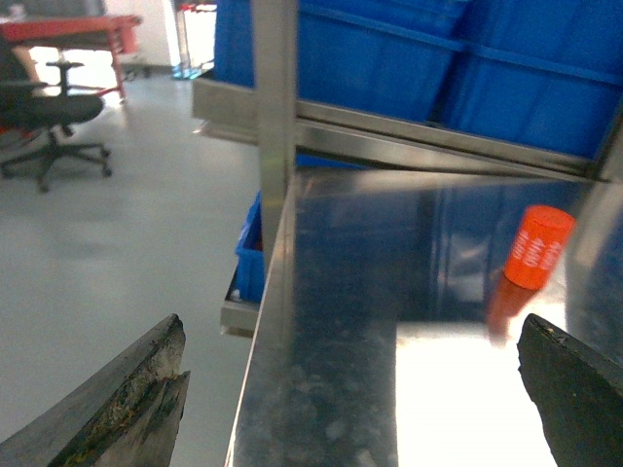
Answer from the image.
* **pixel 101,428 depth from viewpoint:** 7 cm
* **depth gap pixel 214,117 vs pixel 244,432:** 44 cm
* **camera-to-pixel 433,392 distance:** 32 cm
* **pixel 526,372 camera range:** 10 cm
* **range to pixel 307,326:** 38 cm
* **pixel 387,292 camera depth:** 43 cm
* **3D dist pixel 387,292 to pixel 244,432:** 21 cm
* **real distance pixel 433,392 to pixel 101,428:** 30 cm
